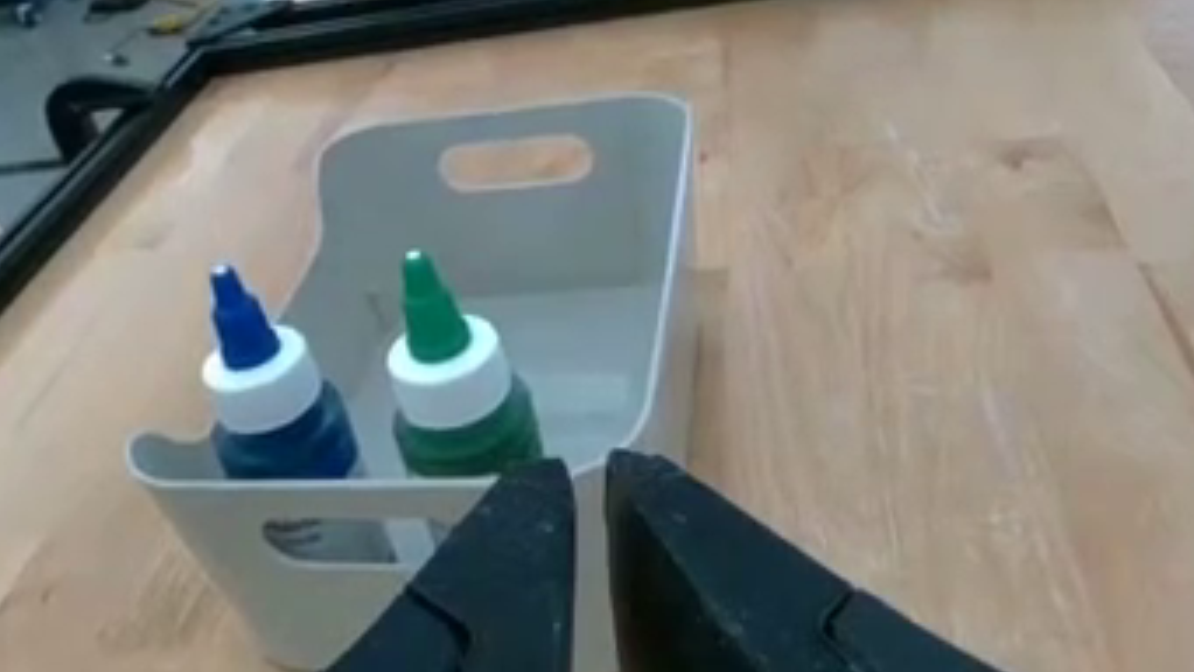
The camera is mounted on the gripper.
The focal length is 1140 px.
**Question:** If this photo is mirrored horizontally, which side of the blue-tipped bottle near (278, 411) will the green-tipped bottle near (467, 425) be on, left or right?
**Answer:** left

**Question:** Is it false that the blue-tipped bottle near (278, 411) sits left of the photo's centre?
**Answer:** no

